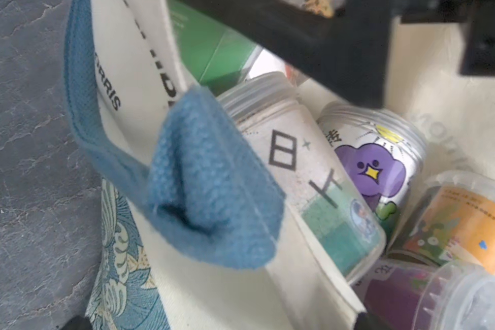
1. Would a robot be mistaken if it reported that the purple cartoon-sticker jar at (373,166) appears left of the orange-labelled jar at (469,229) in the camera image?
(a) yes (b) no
b
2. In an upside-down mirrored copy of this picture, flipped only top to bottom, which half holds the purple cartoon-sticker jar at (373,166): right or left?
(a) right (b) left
a
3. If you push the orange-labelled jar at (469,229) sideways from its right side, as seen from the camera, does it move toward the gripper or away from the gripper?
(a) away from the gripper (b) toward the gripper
b
